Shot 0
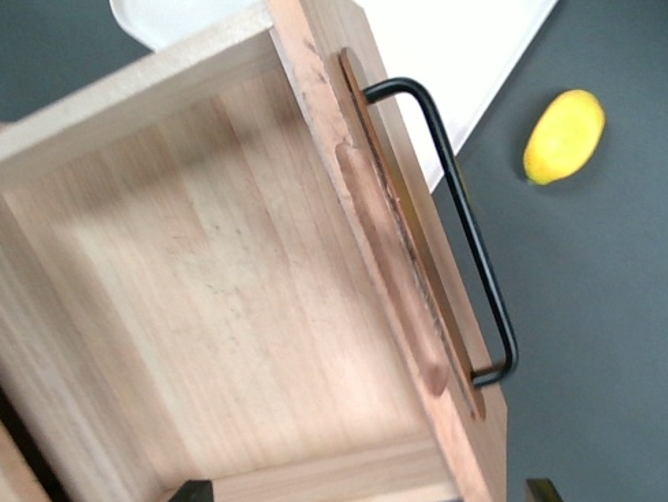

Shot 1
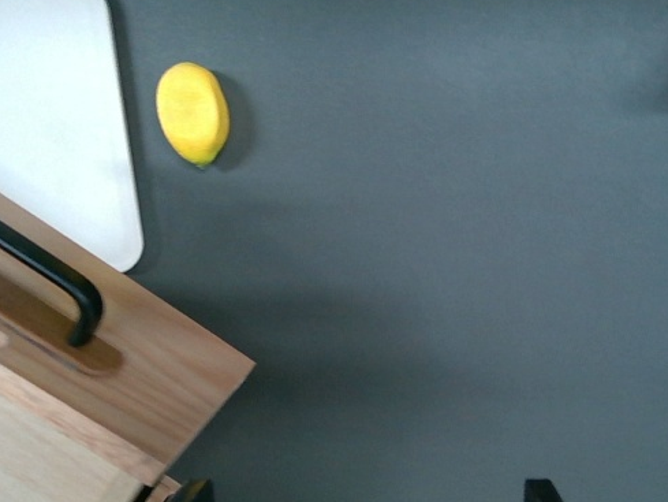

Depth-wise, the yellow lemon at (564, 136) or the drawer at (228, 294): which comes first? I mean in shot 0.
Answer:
The drawer.
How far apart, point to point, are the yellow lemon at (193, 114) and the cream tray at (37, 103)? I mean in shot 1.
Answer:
About 16.7 cm.
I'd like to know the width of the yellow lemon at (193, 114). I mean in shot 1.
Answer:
About 5.9 cm.
